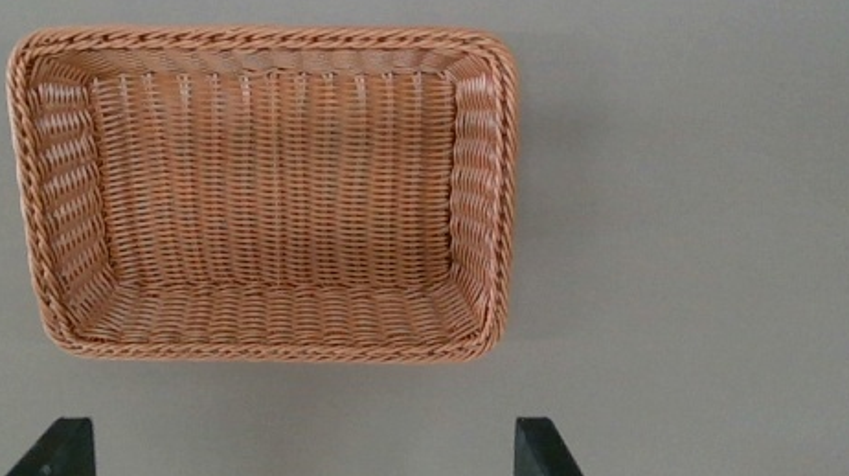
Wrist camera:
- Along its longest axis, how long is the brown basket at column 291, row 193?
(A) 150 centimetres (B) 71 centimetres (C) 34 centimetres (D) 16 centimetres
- (C) 34 centimetres
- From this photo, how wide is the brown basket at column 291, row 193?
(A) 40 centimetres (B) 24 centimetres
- (B) 24 centimetres
